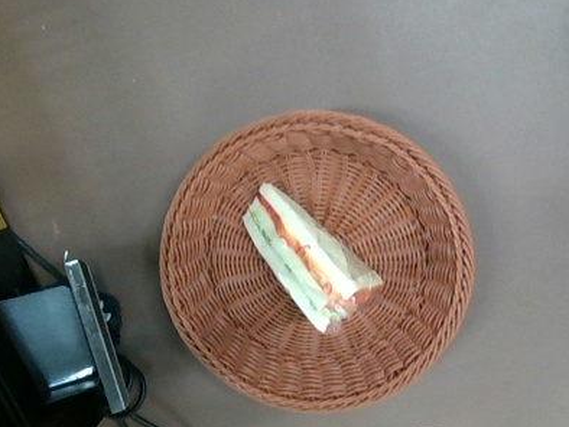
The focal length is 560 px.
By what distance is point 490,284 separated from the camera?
56.4 cm

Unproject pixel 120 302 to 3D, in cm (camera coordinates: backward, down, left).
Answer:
(-60.5, 9.5, 17.4)

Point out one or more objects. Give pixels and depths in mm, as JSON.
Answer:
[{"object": "sandwich", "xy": [308, 258], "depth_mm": 481}, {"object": "round brown wicker basket", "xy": [413, 188], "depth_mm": 523}]

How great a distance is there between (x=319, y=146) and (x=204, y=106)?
11.9 cm

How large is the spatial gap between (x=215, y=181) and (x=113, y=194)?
11.7 centimetres

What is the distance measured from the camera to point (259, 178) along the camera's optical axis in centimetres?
55.5

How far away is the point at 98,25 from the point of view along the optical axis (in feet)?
1.806

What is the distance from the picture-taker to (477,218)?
1.811 feet

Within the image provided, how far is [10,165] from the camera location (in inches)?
23.05

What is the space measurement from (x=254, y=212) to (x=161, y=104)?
14.0 cm

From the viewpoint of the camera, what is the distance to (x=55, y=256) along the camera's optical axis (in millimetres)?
601

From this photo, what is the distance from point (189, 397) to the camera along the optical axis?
0.621 m

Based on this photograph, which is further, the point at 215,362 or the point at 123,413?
the point at 123,413

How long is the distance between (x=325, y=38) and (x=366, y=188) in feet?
0.476

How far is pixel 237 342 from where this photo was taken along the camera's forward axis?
580 millimetres

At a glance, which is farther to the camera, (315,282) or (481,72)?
(481,72)

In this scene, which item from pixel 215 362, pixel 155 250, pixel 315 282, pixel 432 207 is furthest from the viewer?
pixel 155 250

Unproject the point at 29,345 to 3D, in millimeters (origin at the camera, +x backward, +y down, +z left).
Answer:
(-543, 127, 243)
